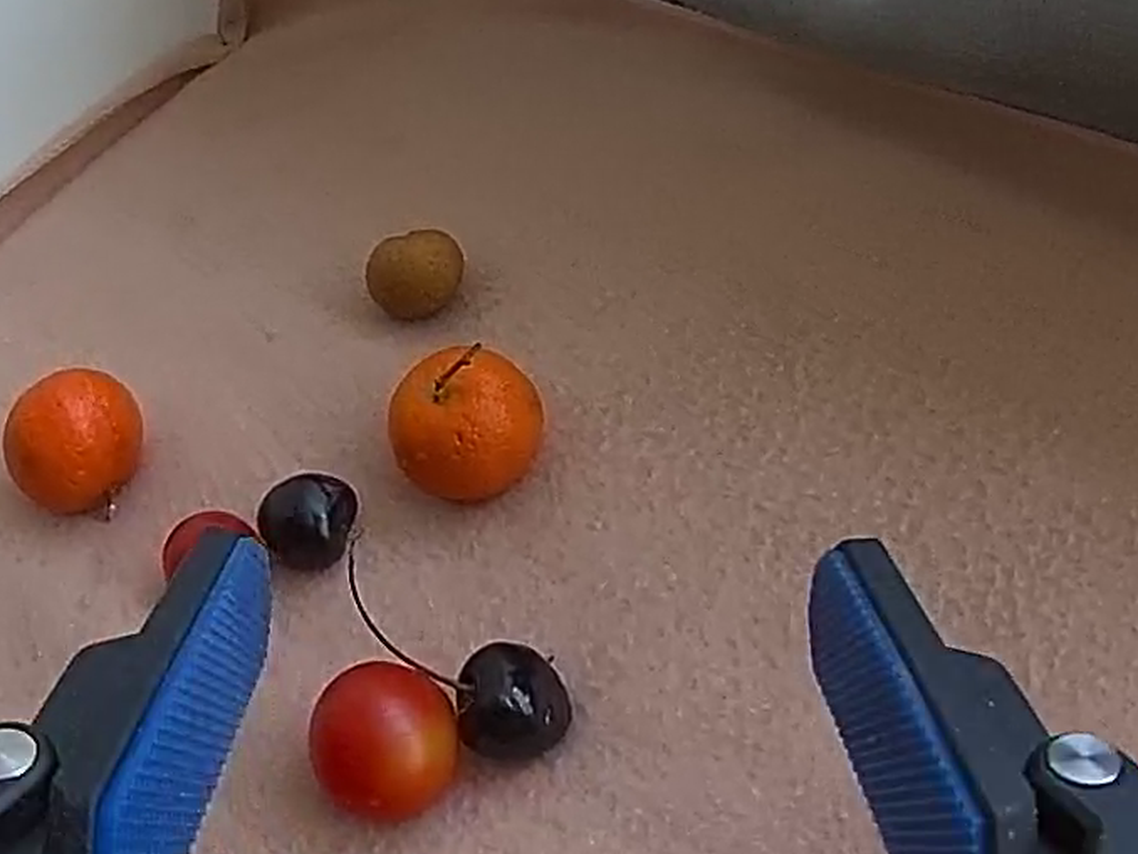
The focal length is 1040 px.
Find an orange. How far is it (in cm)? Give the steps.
Position in the image: (460, 413)
Endpoints: (388, 422), (542, 422)
Apparent size = 542 - 388 = 154 px
Actual size ≈ 3.6 cm
Depth = focal length · actual size / apparent size = 1040 · 3.6 / 154 = 24.3 cm
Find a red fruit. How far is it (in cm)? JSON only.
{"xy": [386, 723], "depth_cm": 18.7}
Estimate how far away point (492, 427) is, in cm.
23.8
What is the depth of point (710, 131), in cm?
32.5
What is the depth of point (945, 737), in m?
0.077
